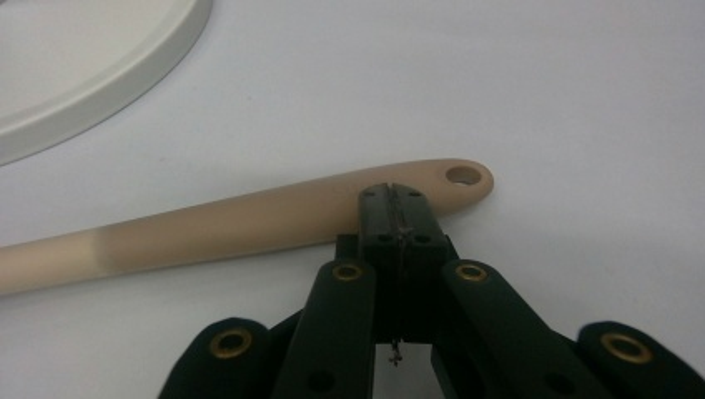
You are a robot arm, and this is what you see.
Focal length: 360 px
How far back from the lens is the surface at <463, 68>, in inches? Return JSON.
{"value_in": 6.6}
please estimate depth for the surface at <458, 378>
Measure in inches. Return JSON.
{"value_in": 2.6}
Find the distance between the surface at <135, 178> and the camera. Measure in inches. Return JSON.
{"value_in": 5.3}
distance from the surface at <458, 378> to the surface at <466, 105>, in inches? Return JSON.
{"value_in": 4.6}
